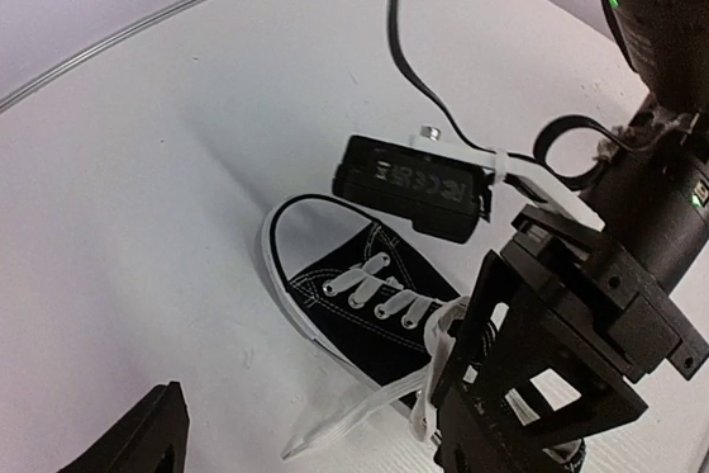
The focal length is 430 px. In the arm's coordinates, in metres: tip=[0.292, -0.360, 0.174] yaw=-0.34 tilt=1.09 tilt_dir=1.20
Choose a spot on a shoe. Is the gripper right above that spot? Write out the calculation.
Shoe: pixel (360, 293)
Going straight down, the gripper lands at: (304, 444)
Error right in the picture ≈ 0.030 m
Error up in the picture ≈ 0.082 m
Picture right, in the arm's axes = (cos(yaw), sin(yaw)) = (cos(-0.34), sin(-0.34)) = (0.943, -0.333)
Picture up, in the arm's axes = (-sin(yaw), cos(yaw)) = (0.333, 0.943)
Move = error right × picture right + error up × picture up = 0.030 × (0.943, -0.333) + 0.082 × (0.333, 0.943) = (0.056, 0.067) m
Target = tip + move = (0.292, -0.360) + (0.056, 0.067) = (0.348, -0.293) m
Length of the move = √(0.056² + 0.067²) = 0.087 m
Lined up (within 0.02 m)? 0.087 ≥ 0.02, so no
